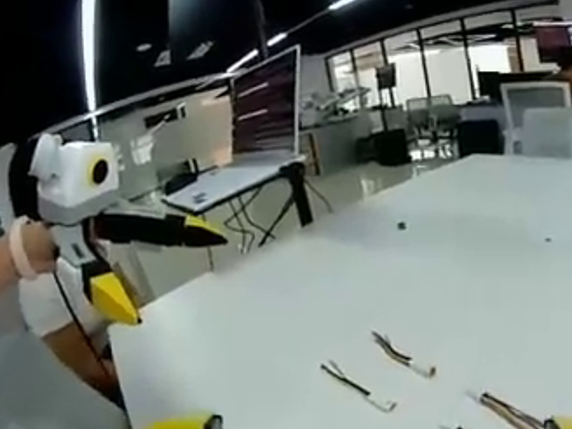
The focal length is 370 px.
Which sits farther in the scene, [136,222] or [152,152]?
[152,152]

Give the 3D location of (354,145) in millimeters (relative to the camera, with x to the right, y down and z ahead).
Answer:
(973, -1016, 5278)

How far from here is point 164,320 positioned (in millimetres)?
570

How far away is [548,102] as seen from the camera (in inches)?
70.45

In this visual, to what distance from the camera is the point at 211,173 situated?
936 millimetres

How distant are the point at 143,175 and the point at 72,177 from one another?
546.6 cm

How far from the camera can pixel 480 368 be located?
27.6cm

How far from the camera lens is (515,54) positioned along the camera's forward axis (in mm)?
4349

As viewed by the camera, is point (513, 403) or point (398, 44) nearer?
point (513, 403)

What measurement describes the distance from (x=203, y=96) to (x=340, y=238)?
18.165ft

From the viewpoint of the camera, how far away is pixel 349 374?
33.0 cm

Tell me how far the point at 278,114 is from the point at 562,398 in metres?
0.74

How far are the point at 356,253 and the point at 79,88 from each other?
5.38 metres

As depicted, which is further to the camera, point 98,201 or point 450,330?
point 450,330

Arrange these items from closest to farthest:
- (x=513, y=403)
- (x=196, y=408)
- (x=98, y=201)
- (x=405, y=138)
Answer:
(x=513, y=403)
(x=98, y=201)
(x=196, y=408)
(x=405, y=138)

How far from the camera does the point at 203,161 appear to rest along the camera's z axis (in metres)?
5.67

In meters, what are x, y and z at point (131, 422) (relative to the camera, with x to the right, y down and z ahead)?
(-0.188, 0.219, 0.343)

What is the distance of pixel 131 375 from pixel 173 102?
575.6cm

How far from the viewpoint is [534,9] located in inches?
149.13

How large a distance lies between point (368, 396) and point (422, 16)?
5975 mm

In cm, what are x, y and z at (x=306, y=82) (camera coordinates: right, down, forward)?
(25.0, -219.7, 591.1)

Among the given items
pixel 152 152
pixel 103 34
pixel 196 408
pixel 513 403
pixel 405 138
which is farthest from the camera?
pixel 152 152

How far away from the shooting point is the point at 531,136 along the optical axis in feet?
3.20
